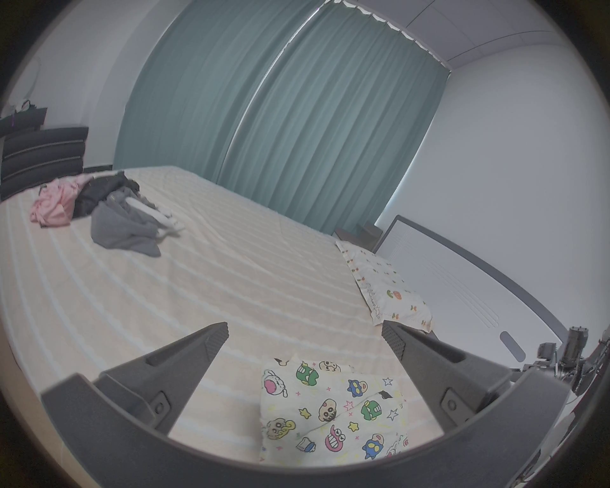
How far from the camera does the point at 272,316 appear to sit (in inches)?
15.89

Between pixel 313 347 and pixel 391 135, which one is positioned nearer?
pixel 313 347

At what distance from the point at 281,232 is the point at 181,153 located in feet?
4.518

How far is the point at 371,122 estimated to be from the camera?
1275 mm

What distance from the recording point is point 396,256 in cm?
116.1

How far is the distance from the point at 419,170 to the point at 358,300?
1.410 m

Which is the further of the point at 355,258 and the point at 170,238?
the point at 355,258

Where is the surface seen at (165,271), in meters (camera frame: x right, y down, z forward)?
(-0.351, 0.070, 0.338)

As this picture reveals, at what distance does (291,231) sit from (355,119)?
121.6cm

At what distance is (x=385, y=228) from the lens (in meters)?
1.505

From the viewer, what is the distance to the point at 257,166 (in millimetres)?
1406

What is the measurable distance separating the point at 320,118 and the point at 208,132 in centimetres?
103.6

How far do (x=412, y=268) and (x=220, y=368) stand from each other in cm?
114.2

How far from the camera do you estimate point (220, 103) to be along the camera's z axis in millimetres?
1112

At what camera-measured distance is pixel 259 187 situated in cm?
148.3

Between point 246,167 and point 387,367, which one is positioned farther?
point 246,167

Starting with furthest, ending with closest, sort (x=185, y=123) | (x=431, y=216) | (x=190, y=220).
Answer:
1. (x=185, y=123)
2. (x=431, y=216)
3. (x=190, y=220)

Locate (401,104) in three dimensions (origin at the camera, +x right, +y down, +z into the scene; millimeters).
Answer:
(985, -1411, 1187)

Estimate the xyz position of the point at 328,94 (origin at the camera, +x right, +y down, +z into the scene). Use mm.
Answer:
(224, -1367, 1168)

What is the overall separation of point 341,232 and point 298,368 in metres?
1.576

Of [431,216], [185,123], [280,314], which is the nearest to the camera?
[280,314]

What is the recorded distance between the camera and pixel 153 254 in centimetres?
35.0

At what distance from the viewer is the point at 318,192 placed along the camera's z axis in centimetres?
152.0
